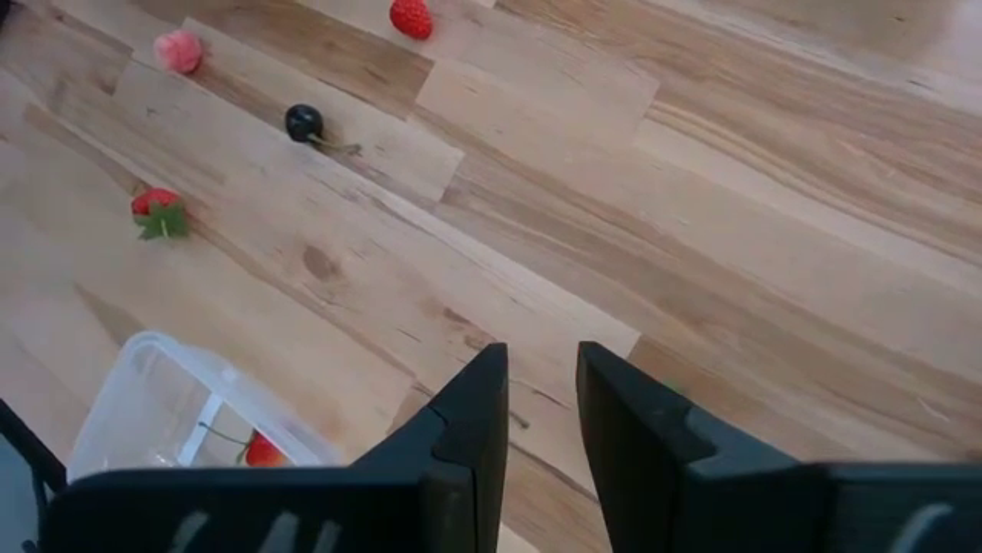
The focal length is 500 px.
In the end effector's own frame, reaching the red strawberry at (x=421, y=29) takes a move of 6.3 centimeters left, 9.3 centimeters up and 25.9 centimeters forward.
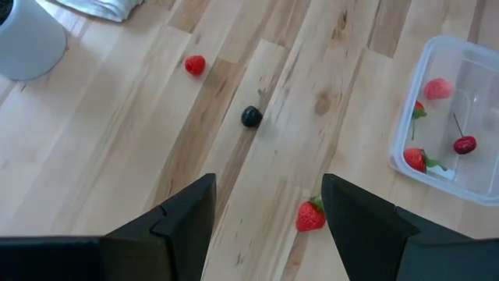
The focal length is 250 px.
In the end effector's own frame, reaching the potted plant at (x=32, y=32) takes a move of 26.2 centimeters left, 7.6 centimeters up and 21.6 centimeters forward.
